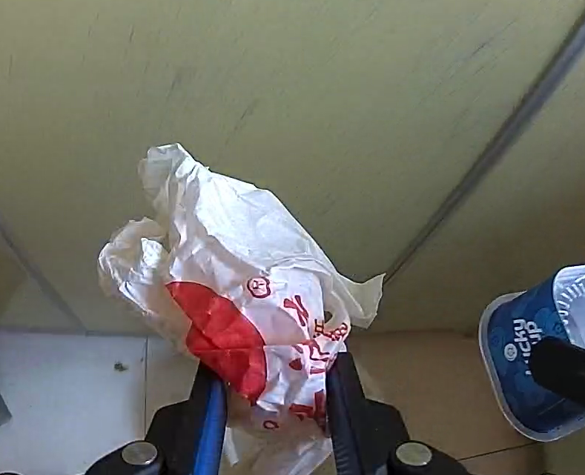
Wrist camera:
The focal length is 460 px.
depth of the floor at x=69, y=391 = 55 cm
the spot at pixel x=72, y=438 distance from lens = 52 cm
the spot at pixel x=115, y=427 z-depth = 54 cm
